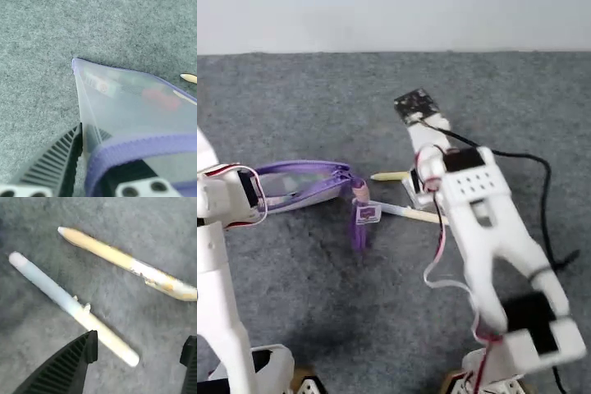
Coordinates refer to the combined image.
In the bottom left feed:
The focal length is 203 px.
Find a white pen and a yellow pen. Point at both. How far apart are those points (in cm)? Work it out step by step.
White pen: pixel (69, 306), depth ≈ 18.5 cm
Yellow pen: pixel (133, 264), depth ≈ 18.7 cm
Offset across the image ≈ 6.9 cm
Depth offset = 18.7 − 18.5 = 0.2 cm
Straight-line distance = √(offset across the image² + depth offset²) = √(6.9² + 0.2²) = 6.9 cm
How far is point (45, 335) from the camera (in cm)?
18.7
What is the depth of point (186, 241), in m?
0.194
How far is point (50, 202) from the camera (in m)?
0.186
